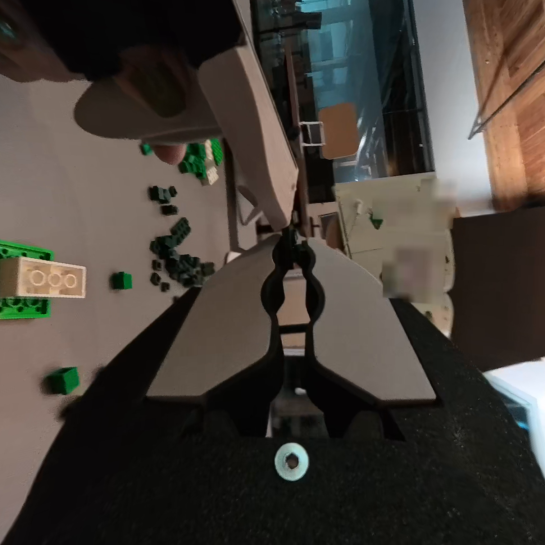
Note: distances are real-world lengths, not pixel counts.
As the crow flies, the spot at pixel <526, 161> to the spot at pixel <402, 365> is 466.5 cm.
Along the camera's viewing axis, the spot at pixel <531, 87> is 304.4 cm out.
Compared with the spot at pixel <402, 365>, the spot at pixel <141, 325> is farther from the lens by 15.5 cm.
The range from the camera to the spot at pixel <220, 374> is 7.0 cm.
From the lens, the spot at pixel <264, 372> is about 7.1 cm away.
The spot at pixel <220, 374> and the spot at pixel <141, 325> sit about 17.6 cm from each other.
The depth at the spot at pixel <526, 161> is 326.0 cm.
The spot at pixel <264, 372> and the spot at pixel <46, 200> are 15.5 cm apart.
